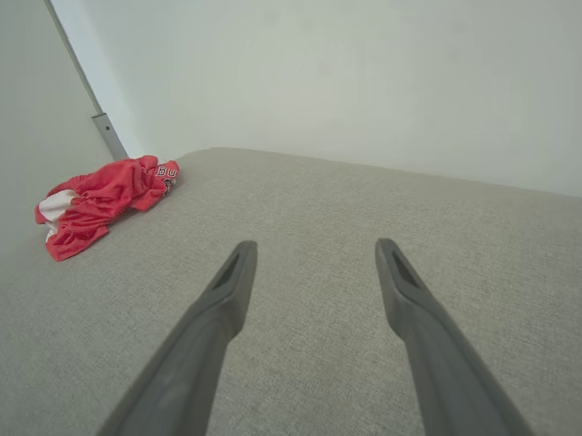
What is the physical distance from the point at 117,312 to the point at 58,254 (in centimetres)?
15.5

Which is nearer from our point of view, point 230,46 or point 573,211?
point 573,211

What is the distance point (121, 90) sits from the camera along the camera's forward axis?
1027 millimetres

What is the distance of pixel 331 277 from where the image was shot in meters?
0.246

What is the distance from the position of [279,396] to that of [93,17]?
3.748 ft

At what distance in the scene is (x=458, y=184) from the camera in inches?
13.69

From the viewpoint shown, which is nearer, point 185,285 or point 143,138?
point 185,285

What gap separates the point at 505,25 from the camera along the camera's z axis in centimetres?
38.5

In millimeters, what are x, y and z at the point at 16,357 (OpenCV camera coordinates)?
(-246, 125, 275)

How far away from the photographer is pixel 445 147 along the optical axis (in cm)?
50.9

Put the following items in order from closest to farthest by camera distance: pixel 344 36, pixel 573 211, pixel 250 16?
pixel 573 211 < pixel 344 36 < pixel 250 16

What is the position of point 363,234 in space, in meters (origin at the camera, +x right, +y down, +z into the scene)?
(0.071, 0.015, 0.284)

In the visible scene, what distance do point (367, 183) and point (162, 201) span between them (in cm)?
28.0

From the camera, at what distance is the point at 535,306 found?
18.2 cm

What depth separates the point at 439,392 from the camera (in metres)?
0.056

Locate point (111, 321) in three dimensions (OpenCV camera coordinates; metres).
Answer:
(-0.155, 0.091, 0.269)

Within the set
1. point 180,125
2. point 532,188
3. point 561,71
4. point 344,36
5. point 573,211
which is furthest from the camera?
point 180,125

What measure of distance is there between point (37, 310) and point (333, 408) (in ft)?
1.033

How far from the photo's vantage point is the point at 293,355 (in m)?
0.198

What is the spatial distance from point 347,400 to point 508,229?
214mm

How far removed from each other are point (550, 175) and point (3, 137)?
4.032ft

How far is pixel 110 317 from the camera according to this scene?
0.894 feet

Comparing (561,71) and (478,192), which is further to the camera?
(561,71)
